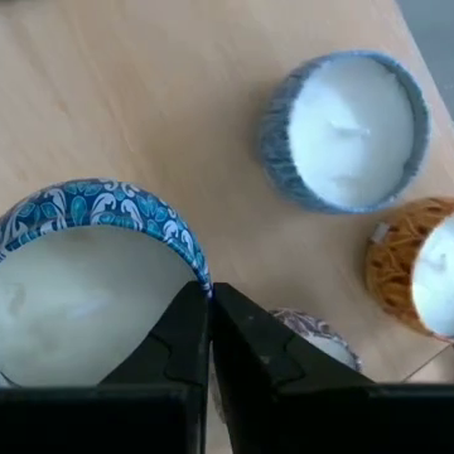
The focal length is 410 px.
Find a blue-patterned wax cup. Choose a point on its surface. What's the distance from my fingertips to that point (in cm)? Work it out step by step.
Where the fingertips would meet: pixel (214, 297), depth ~ 10.9 cm
Blue-patterned wax cup: pixel (275, 146), depth ~ 15.0 cm
Ahead = object depth - fingertip depth = 15.0 - 10.9 = 4.1 cm
Right of the fingertips ~ 2.6 cm
Down from the fingertips ~ -4.8 cm
Total distance = sqrt(ahead**2 + right**2 + down**2) = sqrt(4.1**2 + 2.6**2 + (-4.8)**2) = 6.8 cm
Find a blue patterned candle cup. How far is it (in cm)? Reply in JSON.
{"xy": [87, 257], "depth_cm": 10.0}
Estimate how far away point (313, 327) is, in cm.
16.2
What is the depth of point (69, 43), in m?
0.16
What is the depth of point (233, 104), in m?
0.17
